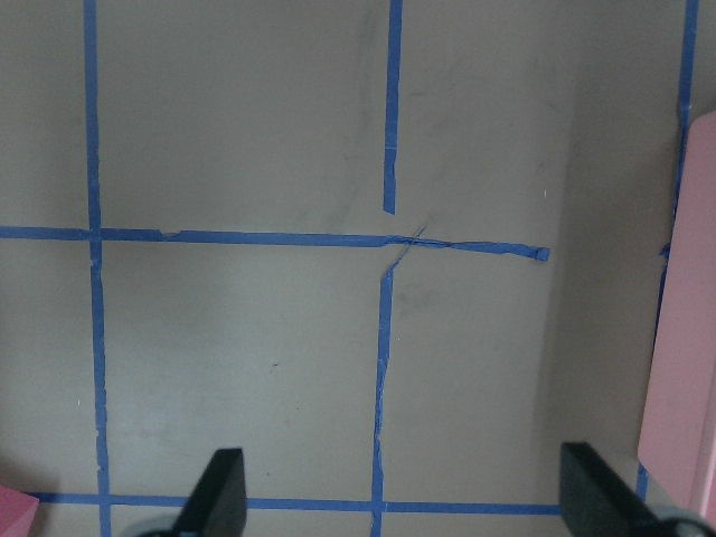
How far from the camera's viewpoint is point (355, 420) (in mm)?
450

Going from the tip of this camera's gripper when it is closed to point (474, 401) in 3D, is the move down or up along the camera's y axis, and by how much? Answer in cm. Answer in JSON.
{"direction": "down", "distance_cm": 5.5}

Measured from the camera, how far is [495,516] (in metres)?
0.462

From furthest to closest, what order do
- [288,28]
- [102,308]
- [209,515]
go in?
[102,308]
[288,28]
[209,515]

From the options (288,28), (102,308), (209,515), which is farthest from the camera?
(102,308)

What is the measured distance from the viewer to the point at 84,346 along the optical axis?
44.0 cm

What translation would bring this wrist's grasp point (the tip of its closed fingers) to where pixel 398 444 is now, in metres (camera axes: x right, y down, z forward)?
(0.022, 0.094, 0.292)

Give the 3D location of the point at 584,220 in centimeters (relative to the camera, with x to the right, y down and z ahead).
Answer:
(18.6, -4.1, 42.9)

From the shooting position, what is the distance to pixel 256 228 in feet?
1.404

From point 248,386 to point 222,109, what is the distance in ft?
0.759

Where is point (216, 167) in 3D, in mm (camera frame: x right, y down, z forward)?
(-116, -84, 421)

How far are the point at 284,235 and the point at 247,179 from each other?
5.4cm

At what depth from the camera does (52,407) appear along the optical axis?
17.58 inches

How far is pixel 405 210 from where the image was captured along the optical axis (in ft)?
1.400

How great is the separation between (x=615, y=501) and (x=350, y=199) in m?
0.336

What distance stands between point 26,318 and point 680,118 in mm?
566

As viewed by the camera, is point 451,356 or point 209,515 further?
point 451,356

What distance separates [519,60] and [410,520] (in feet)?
1.316

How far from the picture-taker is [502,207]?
42.7cm

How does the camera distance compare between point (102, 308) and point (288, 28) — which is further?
point (102, 308)

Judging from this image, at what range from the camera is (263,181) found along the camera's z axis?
0.423m

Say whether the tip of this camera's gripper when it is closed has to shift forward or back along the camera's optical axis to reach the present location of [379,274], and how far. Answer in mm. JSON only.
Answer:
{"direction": "forward", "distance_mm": 273}

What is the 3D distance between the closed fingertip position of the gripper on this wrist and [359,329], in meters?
0.279

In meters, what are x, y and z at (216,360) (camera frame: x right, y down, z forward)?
(-0.122, 0.077, 0.442)

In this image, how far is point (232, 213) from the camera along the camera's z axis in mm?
426

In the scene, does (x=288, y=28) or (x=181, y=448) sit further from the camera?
(x=181, y=448)

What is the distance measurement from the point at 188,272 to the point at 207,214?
5.1cm
